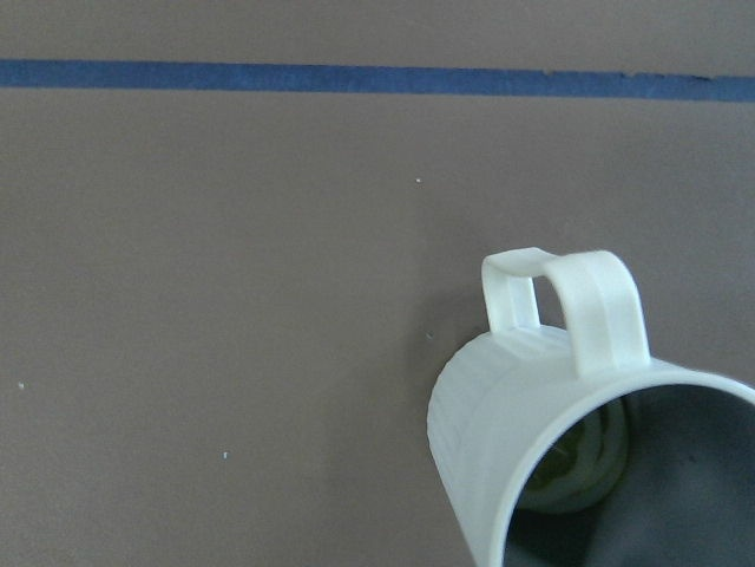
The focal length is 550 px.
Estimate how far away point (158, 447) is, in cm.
20.7
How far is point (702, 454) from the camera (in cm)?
17.1
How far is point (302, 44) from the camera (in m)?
0.201
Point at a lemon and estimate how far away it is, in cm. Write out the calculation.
Position in the image: (580, 464)
Edge pixels: (538, 511), (627, 423)
Size in pixels = √((627 − 538)² + (511 − 423)²) = 125 px
Actual size ≈ 4.5 cm
Depth = focal length × actual size ÷ size in pixels = 550 × 4.5 ÷ 125 = 19.8 cm
